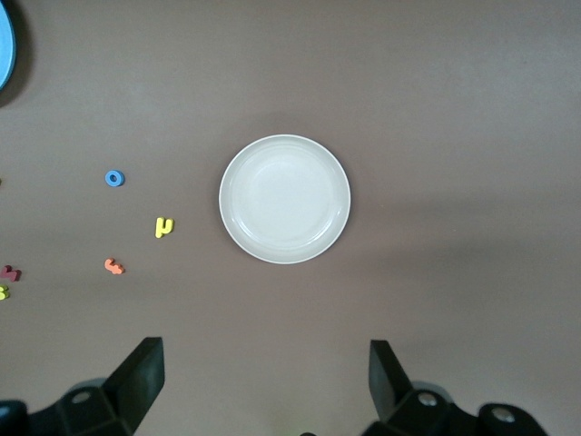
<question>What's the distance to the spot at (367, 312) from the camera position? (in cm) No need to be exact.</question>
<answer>60</answer>
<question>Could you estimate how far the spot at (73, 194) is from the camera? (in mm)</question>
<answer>558</answer>
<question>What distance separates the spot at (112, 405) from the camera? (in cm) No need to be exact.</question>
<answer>11</answer>
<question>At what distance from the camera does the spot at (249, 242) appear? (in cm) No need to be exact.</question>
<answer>56</answer>
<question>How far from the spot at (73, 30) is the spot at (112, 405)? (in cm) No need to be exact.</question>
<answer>58</answer>
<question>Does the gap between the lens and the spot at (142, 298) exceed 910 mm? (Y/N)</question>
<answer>N</answer>
